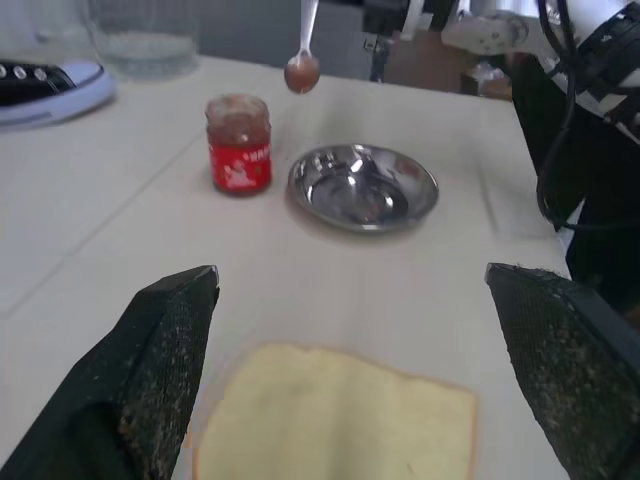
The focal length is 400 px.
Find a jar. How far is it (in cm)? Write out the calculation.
Position in the image: (238, 130)
Edge pixels: (236, 94), (243, 193)
Size in pixels = sqrt((243 - 236)^2 + (193 - 94)^2) = 99 px
Physical size ≈ 8.8 cm
Depth = focal length * physical size / size in pixels = 400 * 8.8 / 99 = 35.6 cm
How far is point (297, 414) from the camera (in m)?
0.216
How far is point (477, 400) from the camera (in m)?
0.235
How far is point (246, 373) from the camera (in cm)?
23.2
